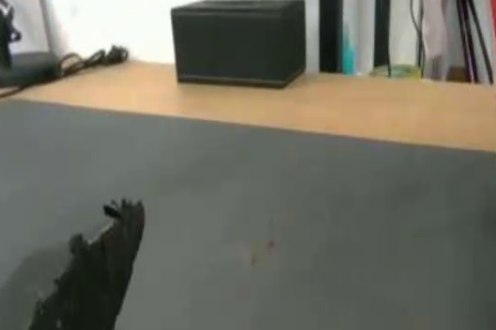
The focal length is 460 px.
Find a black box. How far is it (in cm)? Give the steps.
Position in the image: (246, 42)
Edges: (174, 44), (305, 44)
Apparent span = 305 - 174 = 131 px
Physical span ≈ 22.8 cm
Distance = focal length × physical span / apparent span = 460 × 22.8 / 131 = 80.1 cm
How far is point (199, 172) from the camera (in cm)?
51.0
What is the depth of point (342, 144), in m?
0.553
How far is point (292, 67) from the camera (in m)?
0.783
